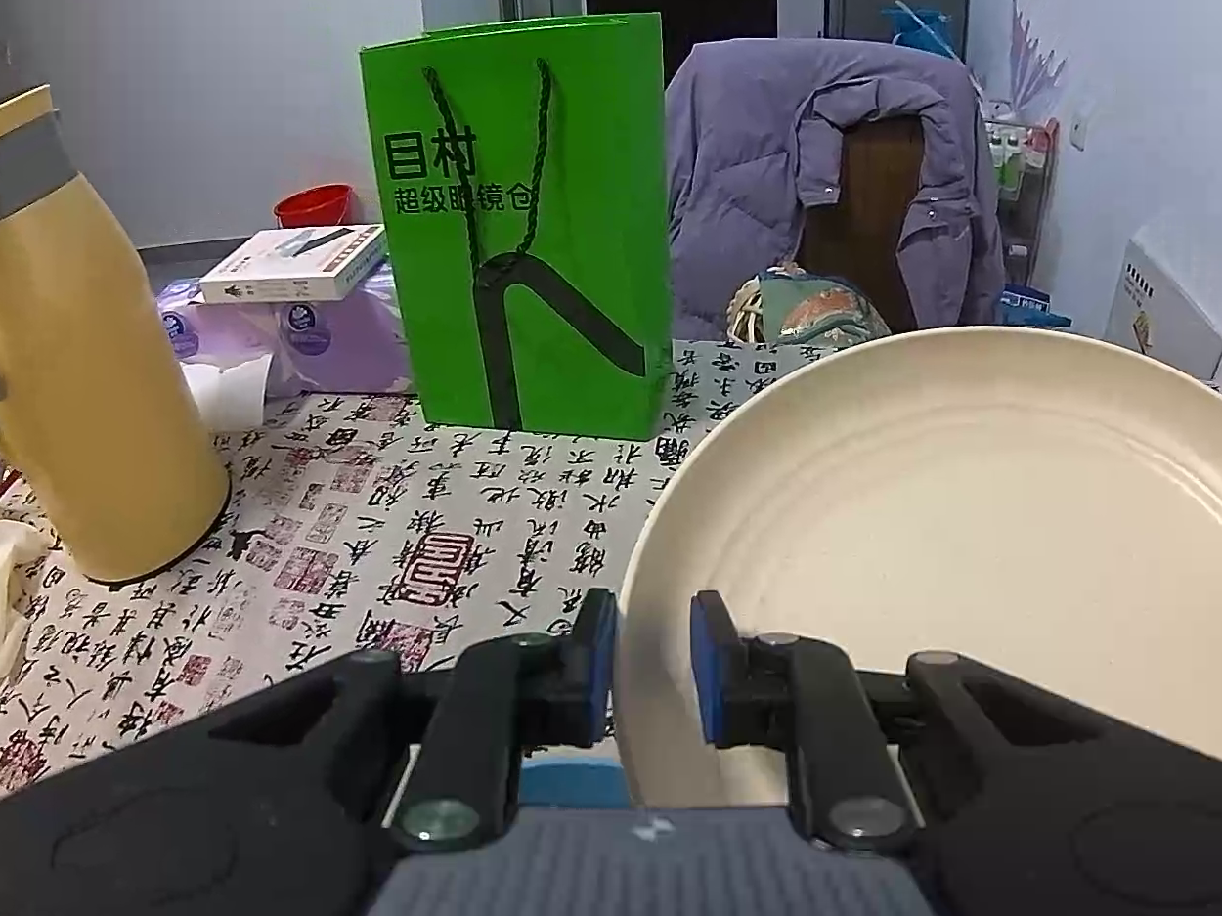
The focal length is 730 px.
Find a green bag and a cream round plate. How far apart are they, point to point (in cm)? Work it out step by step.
Green bag: at (515, 140), depth ~ 39.2 cm
Cream round plate: at (1059, 510), depth ~ 18.6 cm
Offset across the image ~ 27.2 cm
Depth offset = 39.2 - 18.6 = 20.6 cm
Distance = sqrt(offset across the image**2 + depth offset**2) = sqrt(27.2**2 + 20.6**2) = 34.1 cm
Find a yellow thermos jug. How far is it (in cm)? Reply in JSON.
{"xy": [65, 347], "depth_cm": 30.8}
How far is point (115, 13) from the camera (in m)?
2.185
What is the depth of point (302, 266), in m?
0.481
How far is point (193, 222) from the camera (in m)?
2.780
